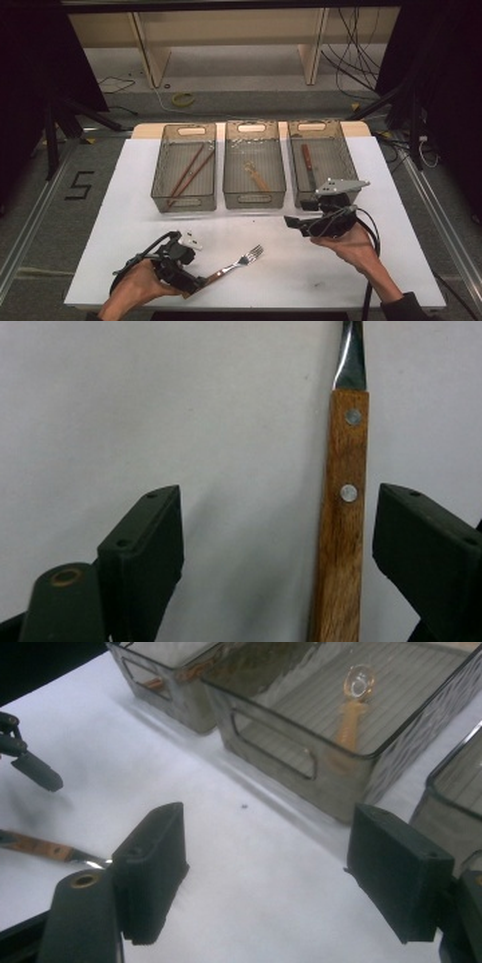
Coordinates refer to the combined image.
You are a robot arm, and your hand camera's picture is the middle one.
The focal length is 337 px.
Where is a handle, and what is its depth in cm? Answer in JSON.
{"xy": [342, 531], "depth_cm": 11.5}
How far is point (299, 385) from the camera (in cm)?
13.1
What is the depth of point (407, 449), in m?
0.132
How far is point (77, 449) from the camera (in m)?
0.120
